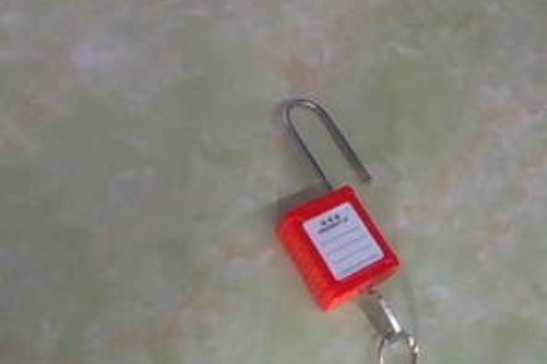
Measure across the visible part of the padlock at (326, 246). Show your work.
Real size ≈ 4.1 cm
Endpoints: (293, 258), (377, 229)
Size in the image = √((377 − 293)² + (258 − 229)²) = 89 px
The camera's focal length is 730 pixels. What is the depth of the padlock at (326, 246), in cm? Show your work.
Distance from the camera = focal length × real size / size in the image = 730 × 4.1 / 89 = 33.6 cm
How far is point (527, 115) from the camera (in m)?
0.425
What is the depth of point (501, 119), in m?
0.419
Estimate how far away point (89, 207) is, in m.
0.335
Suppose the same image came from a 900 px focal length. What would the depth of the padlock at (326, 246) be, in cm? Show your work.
Distance from the camera = focal length × real size / size in the image = 900 × 4.1 / 89 = 41.5 cm
